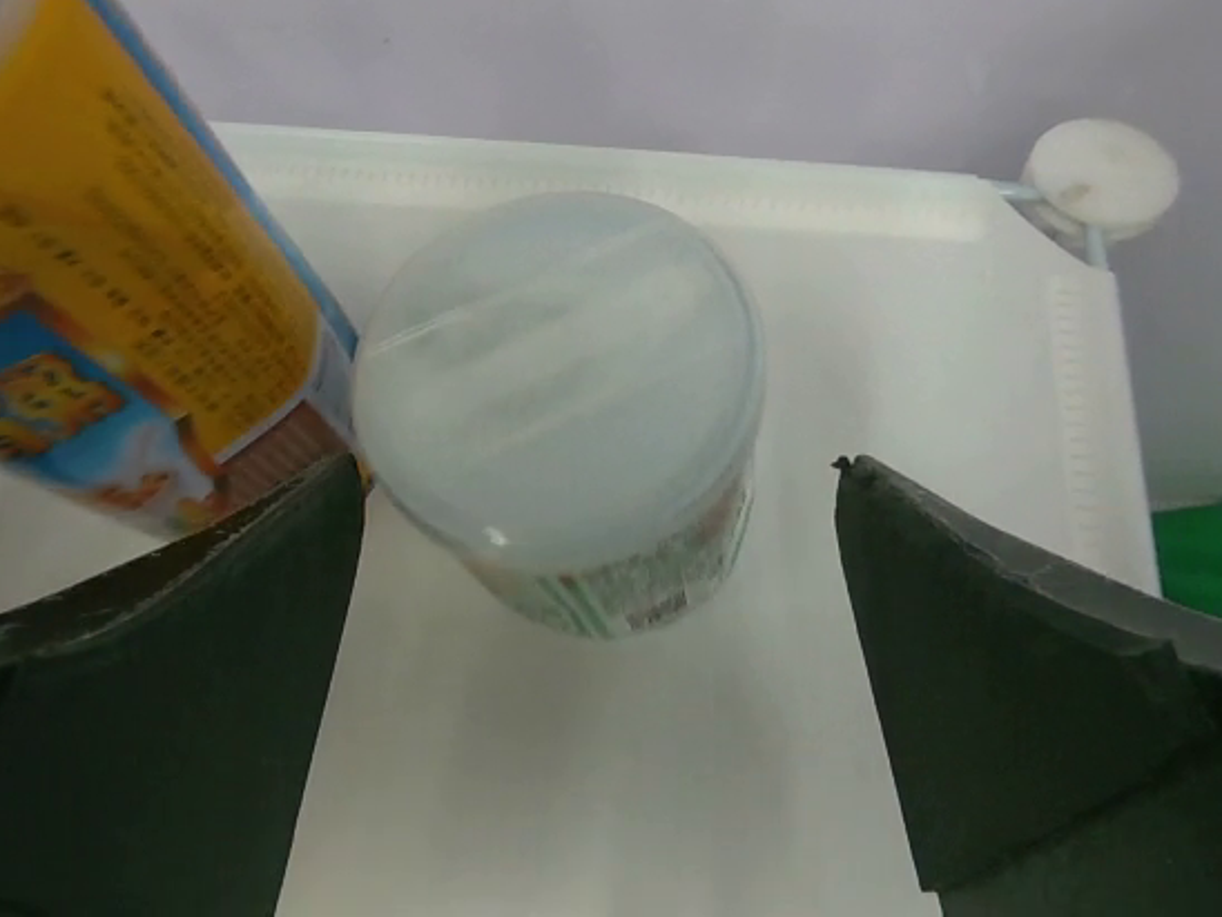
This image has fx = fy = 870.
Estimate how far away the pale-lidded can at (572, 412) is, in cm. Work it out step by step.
Real size ≈ 6.4 cm
Endpoints: (358, 386), (757, 435)
Size in pixels = √((757 - 358)² + (435 - 386)²) = 402 px
Depth = focal length · real size / size in pixels = 870 · 6.4 / 402 = 13.9 cm
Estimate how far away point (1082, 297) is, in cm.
20.7
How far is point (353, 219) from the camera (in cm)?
23.9
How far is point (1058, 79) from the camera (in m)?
0.248
